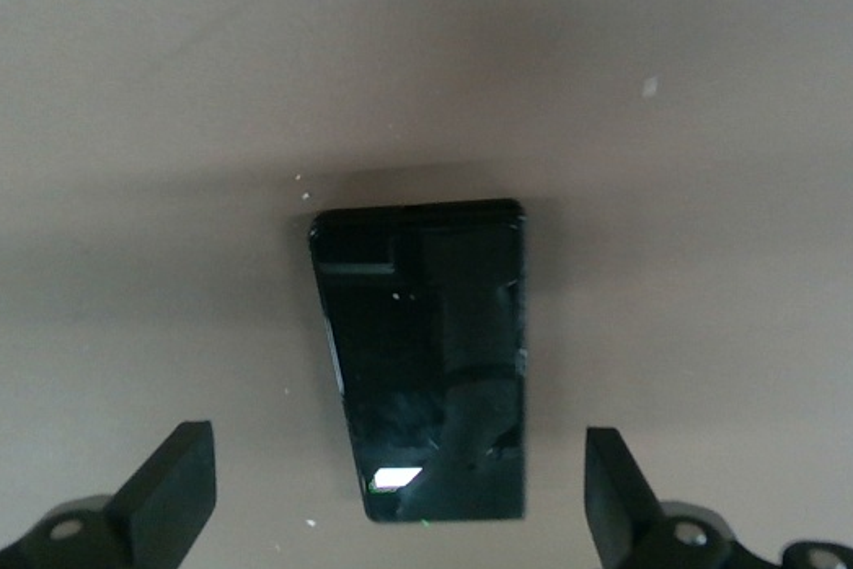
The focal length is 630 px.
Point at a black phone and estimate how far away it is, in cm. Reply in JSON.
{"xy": [419, 282], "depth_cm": 21.4}
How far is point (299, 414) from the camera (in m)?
0.260
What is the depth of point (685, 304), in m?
0.233
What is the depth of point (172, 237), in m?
0.212
